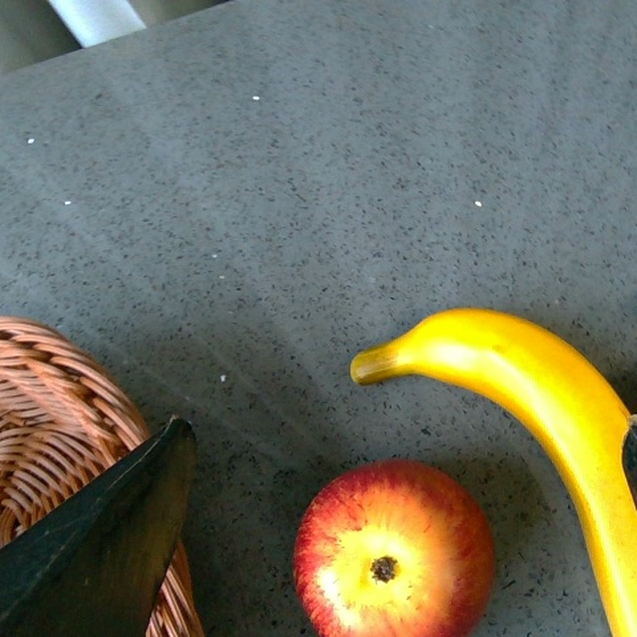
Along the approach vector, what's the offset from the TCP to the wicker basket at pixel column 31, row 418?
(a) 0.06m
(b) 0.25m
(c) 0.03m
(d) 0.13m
(d) 0.13m
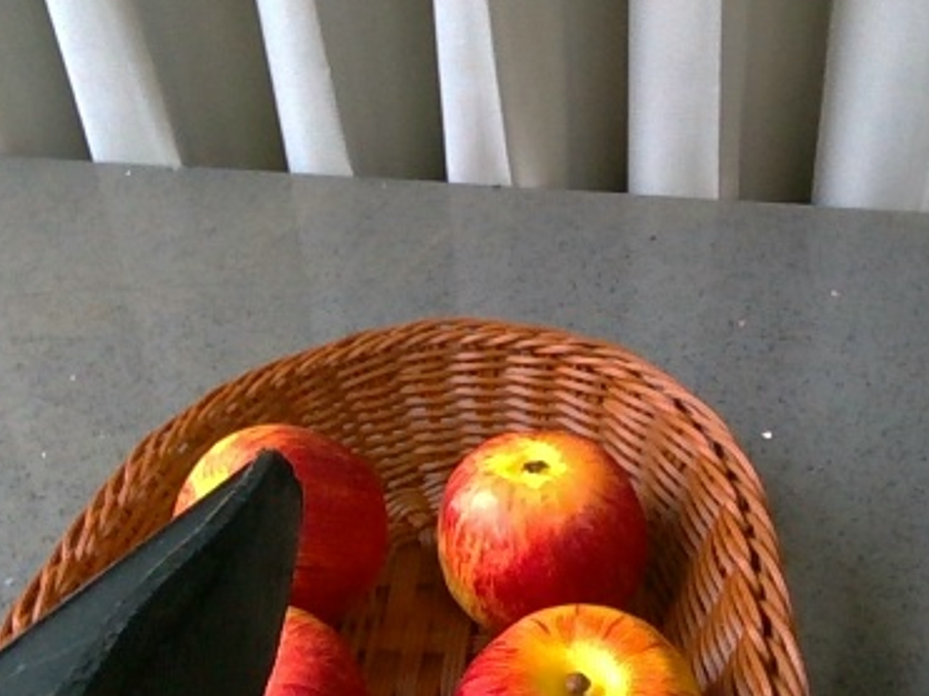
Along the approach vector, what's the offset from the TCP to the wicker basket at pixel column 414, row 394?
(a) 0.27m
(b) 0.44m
(a) 0.27m
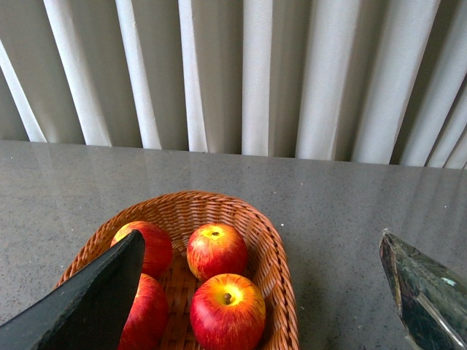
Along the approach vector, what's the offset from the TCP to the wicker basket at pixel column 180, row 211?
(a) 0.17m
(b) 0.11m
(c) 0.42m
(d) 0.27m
(d) 0.27m
